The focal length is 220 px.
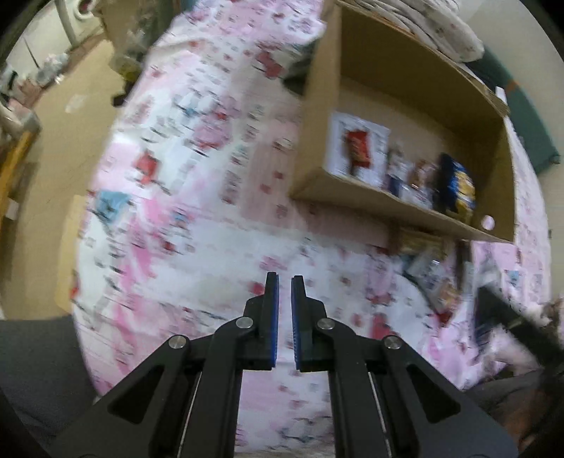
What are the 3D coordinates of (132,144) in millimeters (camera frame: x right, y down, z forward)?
(-169, -91, 187)

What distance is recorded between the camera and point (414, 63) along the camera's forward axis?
0.159 meters

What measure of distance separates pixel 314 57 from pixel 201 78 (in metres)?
0.144

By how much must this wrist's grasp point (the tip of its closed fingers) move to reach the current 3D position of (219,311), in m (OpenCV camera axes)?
(-0.053, 0.036, 0.033)

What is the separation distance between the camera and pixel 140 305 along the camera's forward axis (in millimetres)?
147

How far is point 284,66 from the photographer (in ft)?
0.810

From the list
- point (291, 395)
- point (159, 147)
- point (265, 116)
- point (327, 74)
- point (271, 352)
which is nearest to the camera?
point (271, 352)

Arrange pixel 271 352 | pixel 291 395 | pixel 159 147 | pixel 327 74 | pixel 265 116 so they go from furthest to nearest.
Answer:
pixel 265 116 > pixel 159 147 > pixel 291 395 > pixel 327 74 > pixel 271 352

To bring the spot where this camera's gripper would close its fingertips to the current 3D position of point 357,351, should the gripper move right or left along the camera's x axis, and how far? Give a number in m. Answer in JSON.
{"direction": "right", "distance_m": 0.025}

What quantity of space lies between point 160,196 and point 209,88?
148 mm

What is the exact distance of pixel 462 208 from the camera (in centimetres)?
19.3

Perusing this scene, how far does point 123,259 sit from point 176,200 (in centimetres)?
7.4

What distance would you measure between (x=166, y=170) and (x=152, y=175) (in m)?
0.015

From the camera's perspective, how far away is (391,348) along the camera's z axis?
0.197 ft

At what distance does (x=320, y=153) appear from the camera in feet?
0.385

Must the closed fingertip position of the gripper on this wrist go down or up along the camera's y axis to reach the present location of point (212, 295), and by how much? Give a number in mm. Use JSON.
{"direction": "down", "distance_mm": 22}

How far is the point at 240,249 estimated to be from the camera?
18.0 centimetres

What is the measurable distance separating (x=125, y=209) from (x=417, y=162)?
32.8 cm

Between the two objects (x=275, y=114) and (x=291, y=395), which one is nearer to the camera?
(x=291, y=395)

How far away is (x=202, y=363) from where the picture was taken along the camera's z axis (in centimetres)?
6.3

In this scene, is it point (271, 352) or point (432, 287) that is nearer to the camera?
point (271, 352)

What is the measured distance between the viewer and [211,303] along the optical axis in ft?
0.537

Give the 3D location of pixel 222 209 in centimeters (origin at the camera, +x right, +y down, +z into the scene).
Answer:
(-5.2, -1.4, 18.2)

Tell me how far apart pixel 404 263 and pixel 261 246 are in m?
0.158

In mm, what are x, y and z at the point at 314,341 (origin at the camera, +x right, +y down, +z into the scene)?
(11, 43, 71)

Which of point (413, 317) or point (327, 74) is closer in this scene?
point (327, 74)

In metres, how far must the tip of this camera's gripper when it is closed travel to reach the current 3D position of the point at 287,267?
0.055
